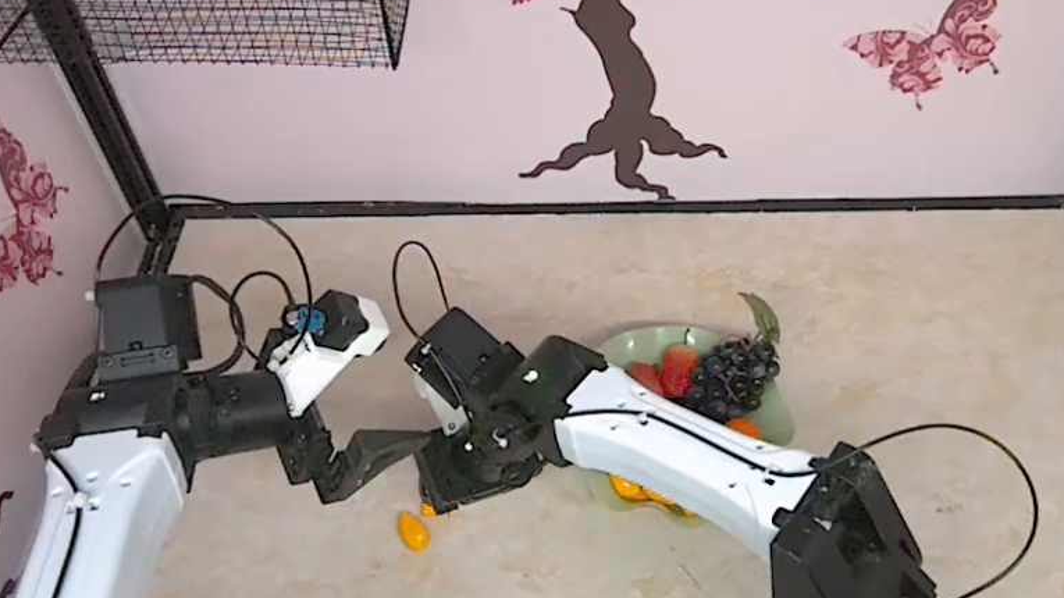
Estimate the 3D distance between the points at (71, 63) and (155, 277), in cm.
52.6
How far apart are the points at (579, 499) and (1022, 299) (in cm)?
56.7
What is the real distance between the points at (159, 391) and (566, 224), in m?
0.709
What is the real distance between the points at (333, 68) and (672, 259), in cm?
46.7
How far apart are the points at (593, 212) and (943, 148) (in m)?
0.435
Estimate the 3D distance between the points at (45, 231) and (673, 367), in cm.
66.0
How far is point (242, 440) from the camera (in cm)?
69.6
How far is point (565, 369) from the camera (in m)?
0.726
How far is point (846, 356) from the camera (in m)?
1.100
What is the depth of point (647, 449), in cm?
66.9
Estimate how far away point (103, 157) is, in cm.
115.2
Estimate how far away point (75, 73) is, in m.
1.063
